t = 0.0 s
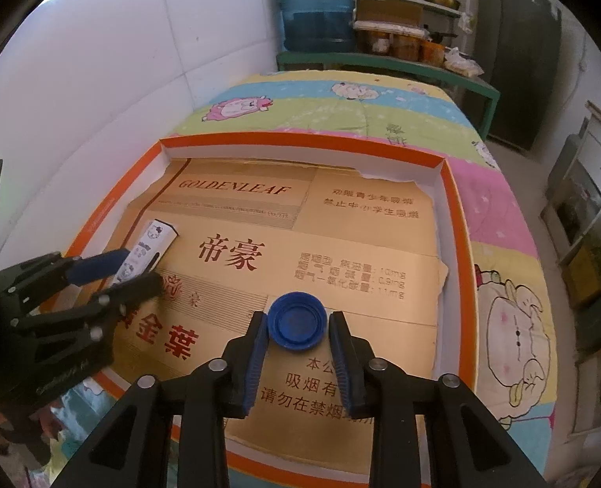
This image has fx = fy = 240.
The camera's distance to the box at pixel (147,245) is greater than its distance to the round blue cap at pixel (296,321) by 3.4 cm.
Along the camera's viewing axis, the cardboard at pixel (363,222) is 16.9 cm out.
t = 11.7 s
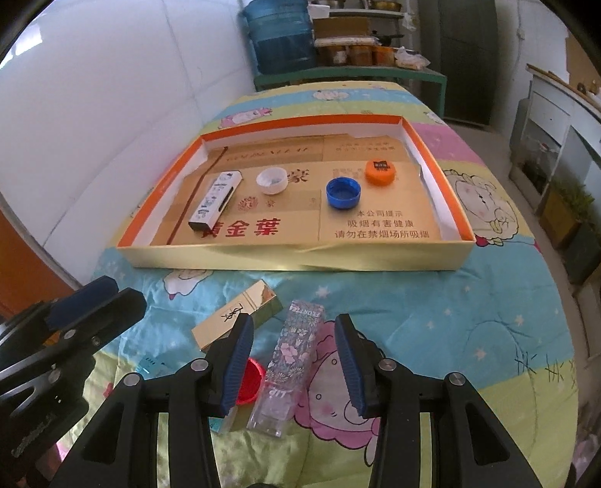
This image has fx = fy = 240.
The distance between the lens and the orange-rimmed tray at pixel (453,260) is 14.2 cm.
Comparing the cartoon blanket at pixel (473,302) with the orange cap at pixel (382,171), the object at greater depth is the orange cap.
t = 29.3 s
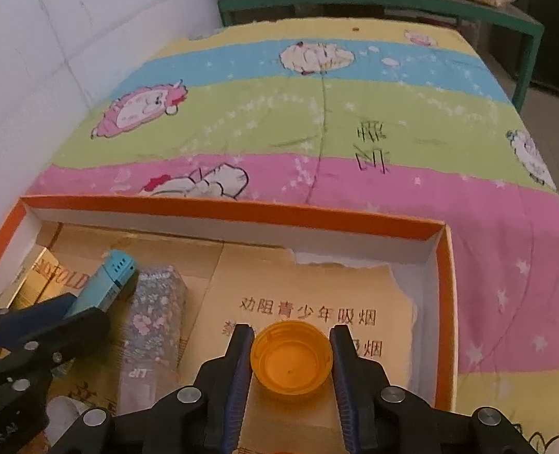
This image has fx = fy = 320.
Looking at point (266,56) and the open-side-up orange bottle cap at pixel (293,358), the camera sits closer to the open-side-up orange bottle cap at pixel (293,358).
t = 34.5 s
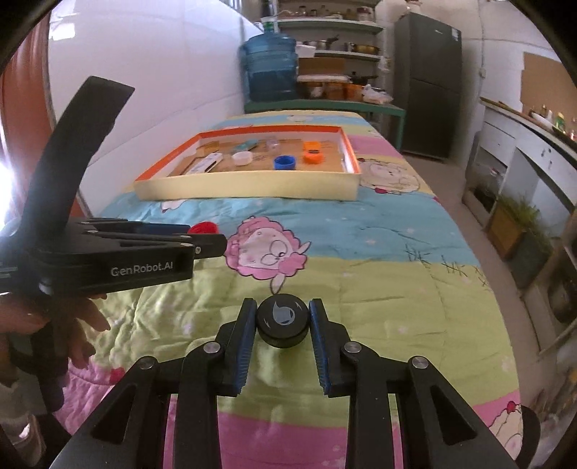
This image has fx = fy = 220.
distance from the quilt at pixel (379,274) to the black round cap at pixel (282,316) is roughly 8.9 cm
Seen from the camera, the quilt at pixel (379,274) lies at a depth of 16.1 cm.
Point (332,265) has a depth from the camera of 17.1 cm.
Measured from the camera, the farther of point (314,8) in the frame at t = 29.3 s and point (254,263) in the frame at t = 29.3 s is point (314,8) in the frame at t = 29.3 s.
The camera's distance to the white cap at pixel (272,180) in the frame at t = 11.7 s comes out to 22.9 cm.
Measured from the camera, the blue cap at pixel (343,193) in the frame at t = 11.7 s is 20.7 cm away.
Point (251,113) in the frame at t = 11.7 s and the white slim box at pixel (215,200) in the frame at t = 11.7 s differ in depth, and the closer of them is the white slim box at pixel (215,200) in the frame at t = 11.7 s.
